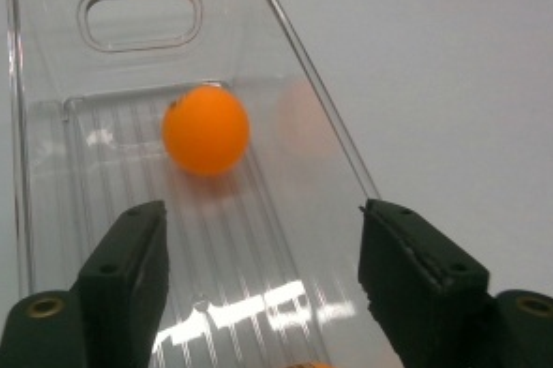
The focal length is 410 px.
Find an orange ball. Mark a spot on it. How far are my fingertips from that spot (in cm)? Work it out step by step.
Where the fingertips would meet: at (259, 233), depth: about 11.4 cm
Orange ball: at (207, 124), depth: about 17.0 cm
Forward = object depth - fingertip depth = 17.0 - 11.4 = 5.6 cm
Right of the fingertips: about -1.7 cm
Down from the fingertips: about -4.1 cm
Total distance = sqrt(forward^2 + right^2 + down^2) = sqrt(5.6^2 + (-1.7)^2 + (-4.1)^2) = 7.1 cm
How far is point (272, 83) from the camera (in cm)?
23.9
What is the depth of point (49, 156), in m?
0.20
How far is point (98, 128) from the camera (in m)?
0.21
